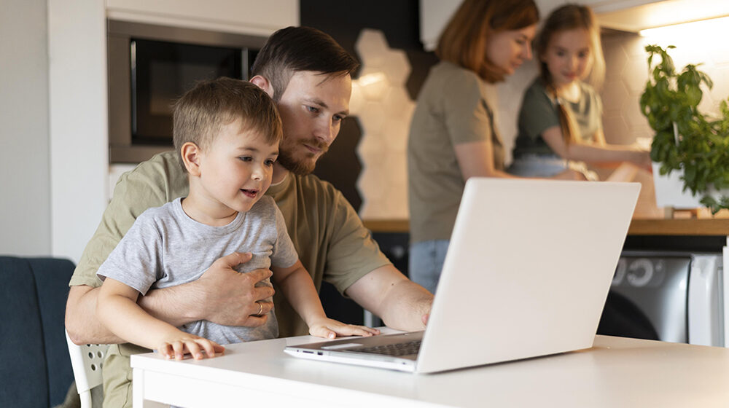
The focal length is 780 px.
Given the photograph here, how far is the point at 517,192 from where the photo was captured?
74 centimetres

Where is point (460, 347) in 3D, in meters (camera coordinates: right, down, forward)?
(0.10, 0.14, 0.79)

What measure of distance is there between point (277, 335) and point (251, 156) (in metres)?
0.29

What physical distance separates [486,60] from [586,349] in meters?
1.93

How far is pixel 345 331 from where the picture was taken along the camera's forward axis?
1125mm

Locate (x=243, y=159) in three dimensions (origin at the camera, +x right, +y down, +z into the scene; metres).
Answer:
(-0.18, -0.07, 1.16)

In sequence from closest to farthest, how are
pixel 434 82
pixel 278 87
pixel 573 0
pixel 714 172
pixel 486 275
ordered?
pixel 486 275 < pixel 278 87 < pixel 714 172 < pixel 434 82 < pixel 573 0

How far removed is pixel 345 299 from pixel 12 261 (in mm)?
1790

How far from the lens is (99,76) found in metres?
2.54

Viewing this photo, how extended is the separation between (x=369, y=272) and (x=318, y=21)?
6.95ft

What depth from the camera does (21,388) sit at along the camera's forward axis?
151cm

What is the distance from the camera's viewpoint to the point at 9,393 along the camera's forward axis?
1.49 meters

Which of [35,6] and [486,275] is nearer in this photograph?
[486,275]

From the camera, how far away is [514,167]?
3.34 m

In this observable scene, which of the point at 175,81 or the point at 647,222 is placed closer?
the point at 647,222

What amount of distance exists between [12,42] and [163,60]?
0.51 meters

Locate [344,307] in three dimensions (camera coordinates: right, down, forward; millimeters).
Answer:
(-83, 429, 3236)

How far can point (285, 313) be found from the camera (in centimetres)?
140

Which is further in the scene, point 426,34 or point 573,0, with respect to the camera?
point 426,34

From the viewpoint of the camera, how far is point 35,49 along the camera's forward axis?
8.84ft

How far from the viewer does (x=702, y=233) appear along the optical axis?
2.12m

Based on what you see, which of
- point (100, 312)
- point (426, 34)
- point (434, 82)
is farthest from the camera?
point (426, 34)

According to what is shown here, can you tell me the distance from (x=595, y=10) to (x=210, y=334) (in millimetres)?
2372
